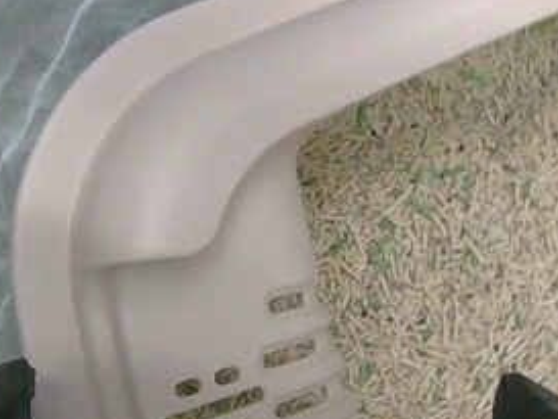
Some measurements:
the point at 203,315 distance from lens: 174 mm.
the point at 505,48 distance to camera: 318 mm.
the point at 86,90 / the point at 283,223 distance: 53 mm.
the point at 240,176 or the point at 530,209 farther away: The point at 530,209.
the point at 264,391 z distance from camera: 181 mm.
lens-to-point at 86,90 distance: 180 mm.
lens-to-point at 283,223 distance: 190 mm.
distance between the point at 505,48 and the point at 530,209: 64 mm.
